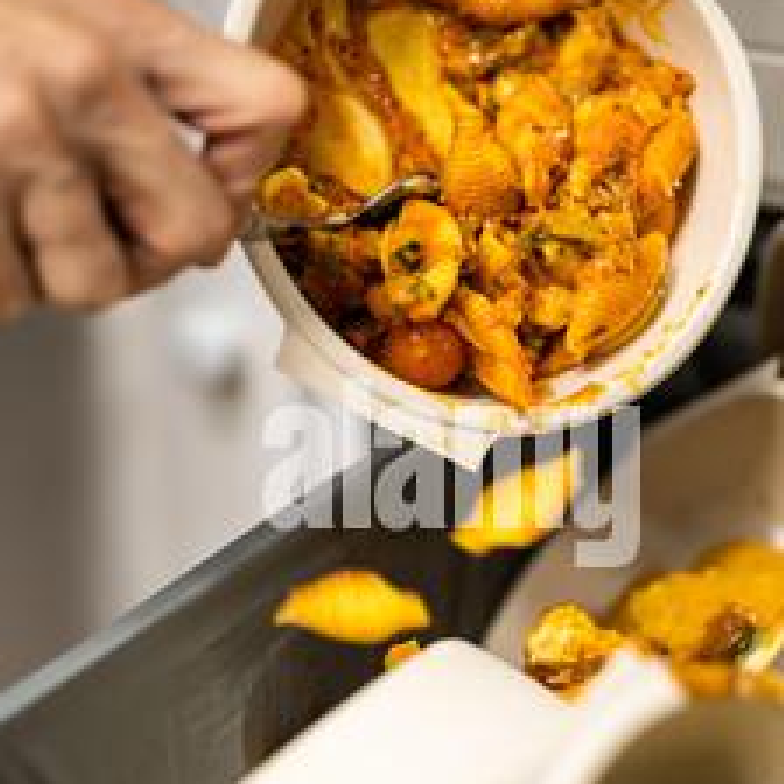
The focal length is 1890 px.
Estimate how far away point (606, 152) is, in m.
0.76
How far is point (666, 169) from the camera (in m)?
0.77
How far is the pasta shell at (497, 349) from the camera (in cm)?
74.1
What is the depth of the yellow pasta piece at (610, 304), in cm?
75.9
